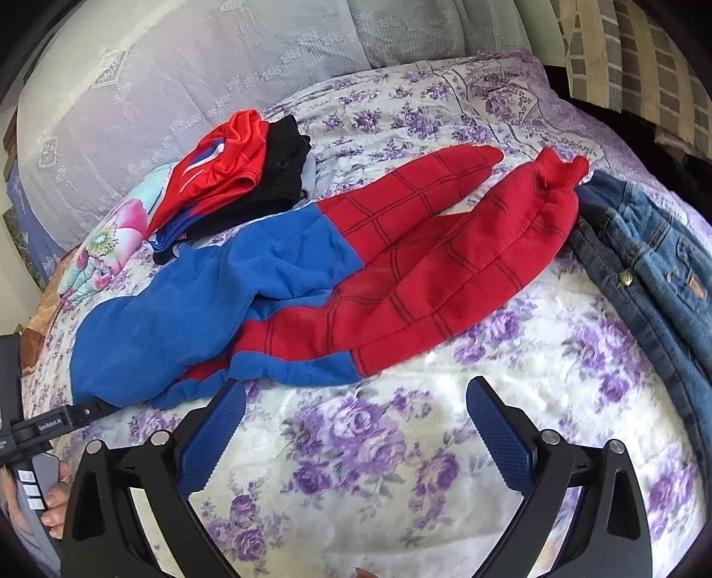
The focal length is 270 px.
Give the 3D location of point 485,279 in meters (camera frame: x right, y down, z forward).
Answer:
(0.072, -0.013, 0.143)

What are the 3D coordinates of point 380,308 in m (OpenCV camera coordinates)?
(0.013, 0.003, 0.161)

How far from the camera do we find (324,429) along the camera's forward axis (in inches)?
5.14

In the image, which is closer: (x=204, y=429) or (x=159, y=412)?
(x=204, y=429)

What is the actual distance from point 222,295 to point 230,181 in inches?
7.32

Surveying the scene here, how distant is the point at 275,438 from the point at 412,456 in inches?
2.94

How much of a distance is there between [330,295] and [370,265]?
0.040 meters

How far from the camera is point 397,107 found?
421mm

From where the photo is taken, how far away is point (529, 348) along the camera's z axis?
12.5 centimetres

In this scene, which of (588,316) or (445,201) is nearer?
(588,316)

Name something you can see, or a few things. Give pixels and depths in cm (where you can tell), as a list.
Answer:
- bedspread (400, 466): 10.7 cm
- pants (311, 284): 19.6 cm
- denim garment (645, 266)

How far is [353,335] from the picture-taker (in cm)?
15.6

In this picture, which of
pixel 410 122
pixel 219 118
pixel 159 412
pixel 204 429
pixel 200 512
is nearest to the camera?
pixel 204 429

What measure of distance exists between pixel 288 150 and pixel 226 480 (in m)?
0.365

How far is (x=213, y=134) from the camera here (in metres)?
0.332

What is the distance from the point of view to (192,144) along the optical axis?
0.593 metres

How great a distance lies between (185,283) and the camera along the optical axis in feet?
0.748

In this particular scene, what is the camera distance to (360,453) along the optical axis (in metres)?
0.117
